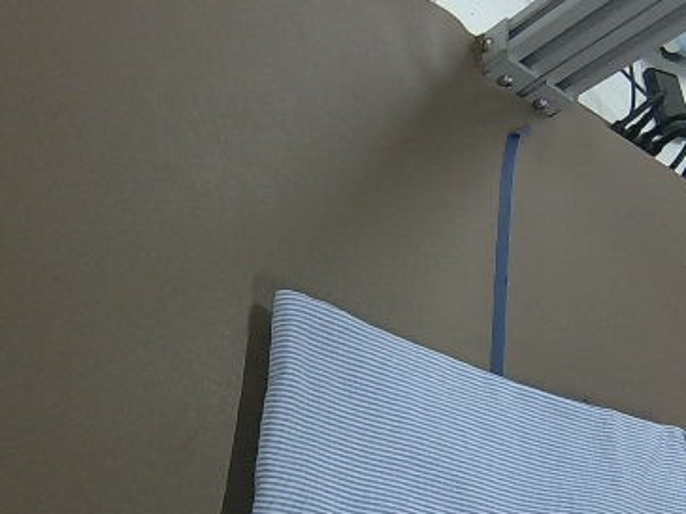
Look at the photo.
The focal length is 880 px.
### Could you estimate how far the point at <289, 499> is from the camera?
370 millimetres.

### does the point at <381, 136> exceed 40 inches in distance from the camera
No.

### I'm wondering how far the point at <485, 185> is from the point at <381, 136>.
79 millimetres.

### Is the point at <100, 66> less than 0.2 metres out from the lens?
No.

